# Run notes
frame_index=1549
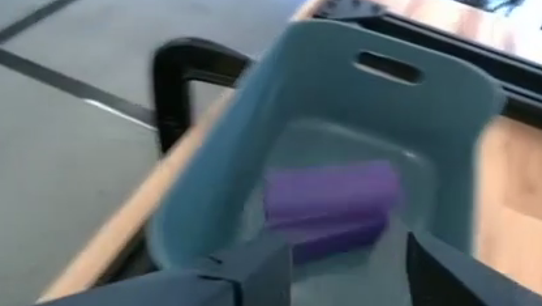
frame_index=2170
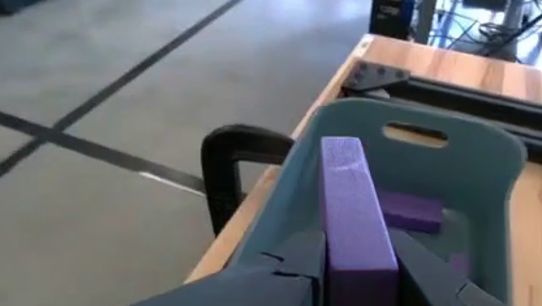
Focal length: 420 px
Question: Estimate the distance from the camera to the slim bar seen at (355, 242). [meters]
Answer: The slim bar seen at (355, 242) appears at a camera distance of 0.088m.

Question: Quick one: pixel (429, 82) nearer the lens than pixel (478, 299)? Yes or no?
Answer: No

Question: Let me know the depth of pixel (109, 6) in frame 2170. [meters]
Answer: The depth at pixel (109, 6) in frame 2170 is 2.784m.

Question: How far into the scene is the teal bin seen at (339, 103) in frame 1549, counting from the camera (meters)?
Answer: The teal bin seen at (339, 103) in frame 1549 lies at roughly 0.300m from the camera.

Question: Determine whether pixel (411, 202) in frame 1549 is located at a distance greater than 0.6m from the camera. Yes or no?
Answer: No

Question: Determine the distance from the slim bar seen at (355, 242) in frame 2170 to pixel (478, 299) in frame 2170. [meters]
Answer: The segment joining the slim bar seen at (355, 242) in frame 2170 and pixel (478, 299) in frame 2170 has a length of 0.028m.

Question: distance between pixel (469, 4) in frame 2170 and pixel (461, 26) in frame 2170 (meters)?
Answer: Measured in 3D, the distance from pixel (469, 4) in frame 2170 to pixel (461, 26) in frame 2170 is 0.162m.

